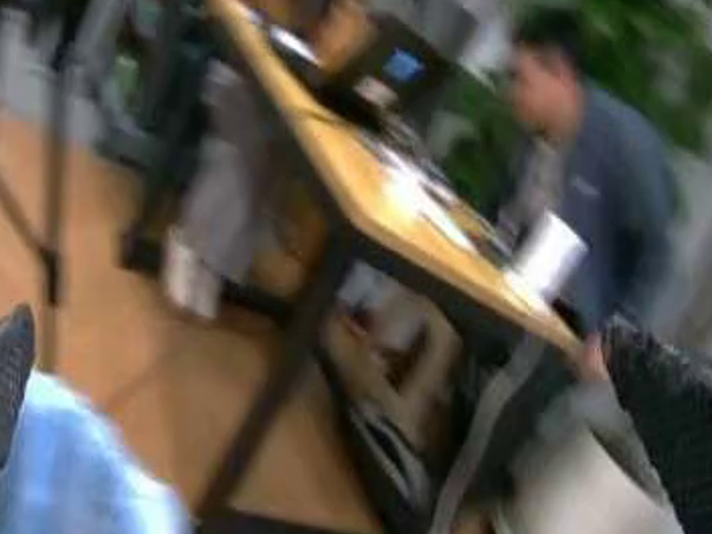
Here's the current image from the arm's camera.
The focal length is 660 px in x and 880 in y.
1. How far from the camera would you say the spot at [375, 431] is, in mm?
2053 millimetres
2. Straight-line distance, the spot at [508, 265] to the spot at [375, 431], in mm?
583 millimetres
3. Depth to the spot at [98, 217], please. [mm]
2208 millimetres
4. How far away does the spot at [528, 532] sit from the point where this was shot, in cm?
236.7 centimetres
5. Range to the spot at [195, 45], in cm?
198.2 centimetres
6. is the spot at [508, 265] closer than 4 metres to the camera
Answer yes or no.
yes
